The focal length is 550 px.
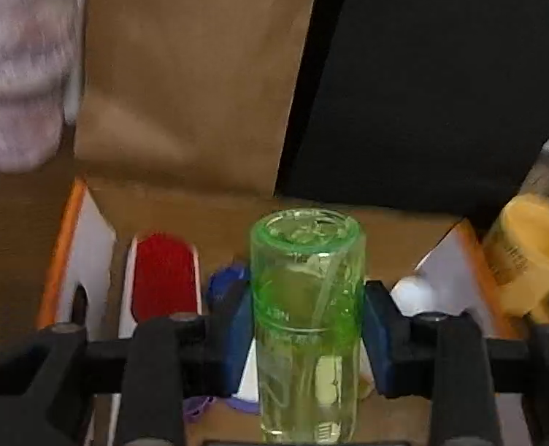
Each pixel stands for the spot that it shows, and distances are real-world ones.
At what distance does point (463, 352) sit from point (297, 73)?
0.432 m

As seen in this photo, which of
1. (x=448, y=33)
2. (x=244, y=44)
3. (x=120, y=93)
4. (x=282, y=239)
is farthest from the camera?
(x=120, y=93)

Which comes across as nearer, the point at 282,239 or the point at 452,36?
the point at 282,239

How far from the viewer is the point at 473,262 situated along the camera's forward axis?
0.450 m

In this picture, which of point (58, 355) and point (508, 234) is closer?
point (58, 355)

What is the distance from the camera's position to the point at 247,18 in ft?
1.501

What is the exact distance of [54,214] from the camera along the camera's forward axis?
1.563 ft

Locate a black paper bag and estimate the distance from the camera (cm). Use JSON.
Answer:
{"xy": [445, 67], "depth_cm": 46.1}

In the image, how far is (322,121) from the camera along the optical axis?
0.493m

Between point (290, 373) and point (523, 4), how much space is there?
16.45 inches

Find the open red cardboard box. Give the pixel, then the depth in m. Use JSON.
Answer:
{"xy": [62, 257], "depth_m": 0.359}

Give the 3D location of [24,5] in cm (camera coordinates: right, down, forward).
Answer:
(-20.5, -16.8, 38.1)

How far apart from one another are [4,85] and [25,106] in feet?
0.142

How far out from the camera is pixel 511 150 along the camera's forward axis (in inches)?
20.94

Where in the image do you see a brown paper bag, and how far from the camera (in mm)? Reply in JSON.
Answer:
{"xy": [196, 37], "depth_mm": 467}

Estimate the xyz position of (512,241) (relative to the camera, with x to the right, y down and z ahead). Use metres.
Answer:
(0.221, 0.022, 0.476)

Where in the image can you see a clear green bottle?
(305,322)

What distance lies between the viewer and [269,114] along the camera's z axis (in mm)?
514

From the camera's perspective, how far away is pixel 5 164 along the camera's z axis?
0.495 m

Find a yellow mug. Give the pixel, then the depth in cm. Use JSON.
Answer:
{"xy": [536, 265], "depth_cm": 46.6}

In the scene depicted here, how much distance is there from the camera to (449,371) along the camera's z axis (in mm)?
86

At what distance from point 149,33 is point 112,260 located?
0.206 m
